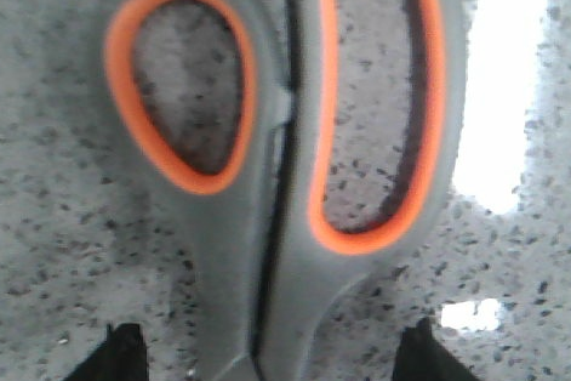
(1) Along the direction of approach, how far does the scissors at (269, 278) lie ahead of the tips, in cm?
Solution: 2.1 cm
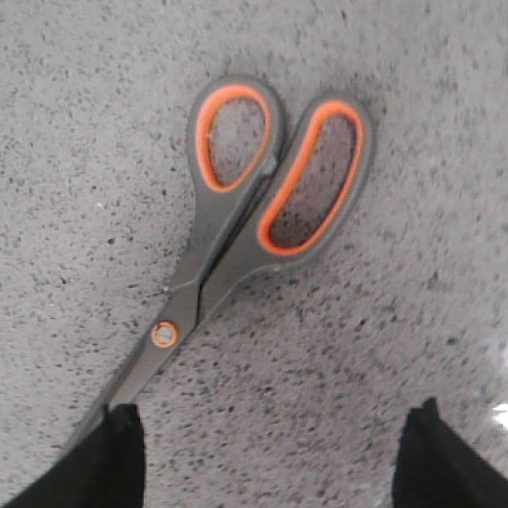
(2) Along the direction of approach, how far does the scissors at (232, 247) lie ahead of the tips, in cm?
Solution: 13.9 cm
